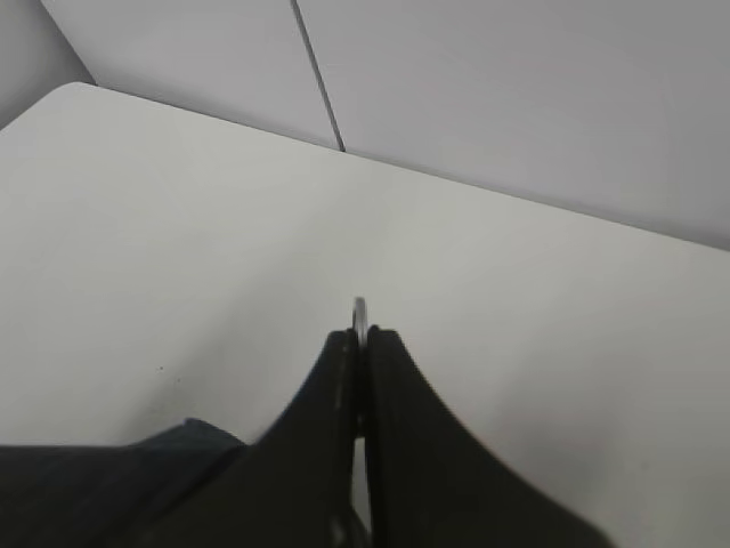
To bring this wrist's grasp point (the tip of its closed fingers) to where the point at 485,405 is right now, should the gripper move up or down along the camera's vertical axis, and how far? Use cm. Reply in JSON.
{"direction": "down", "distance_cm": 5.6}

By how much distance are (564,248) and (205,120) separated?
1.172ft

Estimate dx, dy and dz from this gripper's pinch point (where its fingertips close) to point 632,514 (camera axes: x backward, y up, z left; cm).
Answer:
(-13.0, -9.1, -11.9)

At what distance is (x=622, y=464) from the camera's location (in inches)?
10.46

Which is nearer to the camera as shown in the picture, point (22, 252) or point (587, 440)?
point (587, 440)

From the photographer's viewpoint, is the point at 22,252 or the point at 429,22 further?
the point at 22,252

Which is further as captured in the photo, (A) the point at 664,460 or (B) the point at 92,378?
(B) the point at 92,378

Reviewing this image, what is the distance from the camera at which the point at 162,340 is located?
379mm

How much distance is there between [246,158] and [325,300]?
0.182 meters

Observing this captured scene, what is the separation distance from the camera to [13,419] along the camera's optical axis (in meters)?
0.365

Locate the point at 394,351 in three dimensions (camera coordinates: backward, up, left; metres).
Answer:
(-0.105, -0.018, -0.005)

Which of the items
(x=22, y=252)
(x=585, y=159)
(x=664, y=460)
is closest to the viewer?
(x=664, y=460)

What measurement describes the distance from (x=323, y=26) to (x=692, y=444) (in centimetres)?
31.9

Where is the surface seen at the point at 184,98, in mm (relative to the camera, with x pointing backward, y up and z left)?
(-555, 152, 181)

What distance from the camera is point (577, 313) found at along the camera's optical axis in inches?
12.71

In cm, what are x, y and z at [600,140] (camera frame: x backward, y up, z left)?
(-32.9, 6.5, -13.6)

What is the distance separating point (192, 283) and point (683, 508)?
12.72 inches

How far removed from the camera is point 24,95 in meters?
0.670

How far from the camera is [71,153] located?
1.824 feet

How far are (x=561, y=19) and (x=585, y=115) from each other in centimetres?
6.0

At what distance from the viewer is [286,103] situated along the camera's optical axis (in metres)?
0.466

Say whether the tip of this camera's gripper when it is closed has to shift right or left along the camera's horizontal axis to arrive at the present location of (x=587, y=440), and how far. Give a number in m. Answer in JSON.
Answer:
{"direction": "right", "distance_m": 0.109}

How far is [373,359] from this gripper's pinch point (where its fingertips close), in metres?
0.020

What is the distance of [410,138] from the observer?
0.414 metres

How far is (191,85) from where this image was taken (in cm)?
52.9

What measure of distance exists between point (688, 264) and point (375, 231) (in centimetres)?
19.5

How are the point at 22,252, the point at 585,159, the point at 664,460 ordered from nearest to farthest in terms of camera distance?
1. the point at 664,460
2. the point at 585,159
3. the point at 22,252
